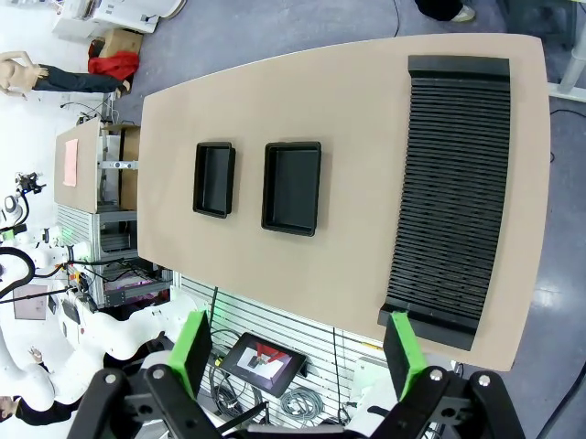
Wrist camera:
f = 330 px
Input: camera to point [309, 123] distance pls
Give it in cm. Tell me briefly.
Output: From the lens, point [309, 123] is about 67.2 cm away.
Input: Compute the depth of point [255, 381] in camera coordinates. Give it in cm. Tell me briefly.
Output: The distance from the camera to point [255, 381] is 86.0 cm.
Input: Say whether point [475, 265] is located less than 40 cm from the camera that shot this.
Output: no
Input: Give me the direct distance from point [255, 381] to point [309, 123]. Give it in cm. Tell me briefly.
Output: Measured in 3D, the distance from point [255, 381] to point [309, 123] is 70.2 cm.
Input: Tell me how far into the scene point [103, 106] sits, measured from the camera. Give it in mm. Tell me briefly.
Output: The camera sees point [103, 106] at a depth of 3093 mm.
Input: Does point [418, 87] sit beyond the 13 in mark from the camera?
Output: yes
